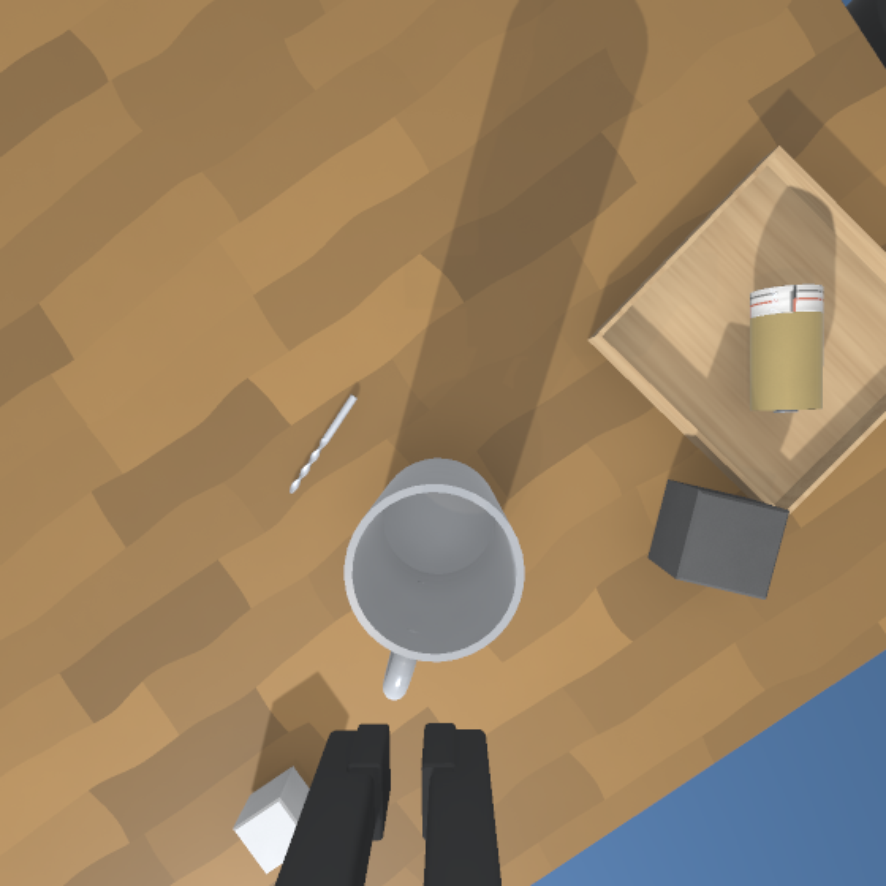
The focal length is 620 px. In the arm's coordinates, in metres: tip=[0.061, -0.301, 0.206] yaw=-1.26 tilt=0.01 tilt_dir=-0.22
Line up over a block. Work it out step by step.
Block: at (272, 818)
Where the gripper would land: (431, 541)
Error right in the image ≈ -0.085 m
Error up in the image ≈ -0.140 m
Image right, in the arm's axes = (cos(yaw), sin(yaw)) = (cos(-1.26), sin(-1.26)) = (0.306, -0.952)
Image up, in the arm's axes = (-sin(yaw), cos(yaw)) = (0.952, 0.306)
Move = error right · image right + error up · image up = -0.085 · (0.306, -0.952) + (-0.140) · (0.952, 0.306) = (-0.159, 0.038) m
Goal = tip + move = (0.061, -0.301) + (-0.159, 0.038) = (-0.098, -0.263) m
Distance to move = √((-0.159)² + 0.038²) = 0.163 m
Already lined up (within 0.02 m)? 0.163 ≥ 0.02, so no
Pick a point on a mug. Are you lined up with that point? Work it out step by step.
Mug: at (434, 568)
Where the gripper would land: (431, 541)
Error right in the image ≈ 0.000 m
Error up in the image ≈ -0.015 m
Image right, in the arm's axes = (cos(yaw), sin(yaw)) = (cos(-1.26), sin(-1.26)) = (0.306, -0.952)
Image up, in the arm's axes = (-sin(yaw), cos(yaw)) = (0.952, 0.306)
Move = error right · image right + error up · image up = 0.000 · (0.306, -0.952) + (-0.015) · (0.952, 0.306) = (-0.014, -0.005) m
Goal = tip + move = (0.061, -0.301) + (-0.014, -0.005) = (0.047, -0.306) m
Distance to move = √((-0.014)² + (-0.005)²) = 0.015 m
Lined up (within 0.02 m)? 0.015 < 0.02, so yes
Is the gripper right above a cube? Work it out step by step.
Cube: at (717, 538)
Where the gripper would land: (431, 541)
Error right in the image ≈ 0.138 m
Error up in the image ≈ 0.009 m
Image right, in the arm's axes = (cos(yaw), sin(yaw)) = (cos(-1.26), sin(-1.26)) = (0.306, -0.952)
Image up, in the arm's axes = (-sin(yaw), cos(yaw)) = (0.952, 0.306)
Move = error right · image right + error up · image up = 0.138 · (0.306, -0.952) + 0.009 · (0.952, 0.306) = (0.051, -0.129) m
Goal = tip + move = (0.061, -0.301) + (0.051, -0.129) = (0.112, -0.430) m
Distance to move = √(0.051² + (-0.129)²) = 0.139 m
Lined up (within 0.02 m)? 0.139 ≥ 0.02, so no
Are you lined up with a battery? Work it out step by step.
Battery: at (787, 348)
Where the gripper would land: (431, 541)
Error right in the image ≈ 0.176 m
Error up in the image ≈ 0.101 m
Image right, in the arm's axes = (cos(yaw), sin(yaw)) = (cos(-1.26), sin(-1.26)) = (0.306, -0.952)
Image up, in the arm's axes = (-sin(yaw), cos(yaw)) = (0.952, 0.306)
Move = error right · image right + error up · image up = 0.176 · (0.306, -0.952) + 0.101 · (0.952, 0.306) = (0.150, -0.137) m
Goal = tip + move = (0.061, -0.301) + (0.150, -0.137) = (0.211, -0.438) m
Distance to move = √(0.150² + (-0.137)²) = 0.203 m
Lined up (within 0.02 m)? 0.203 ≥ 0.02, so no
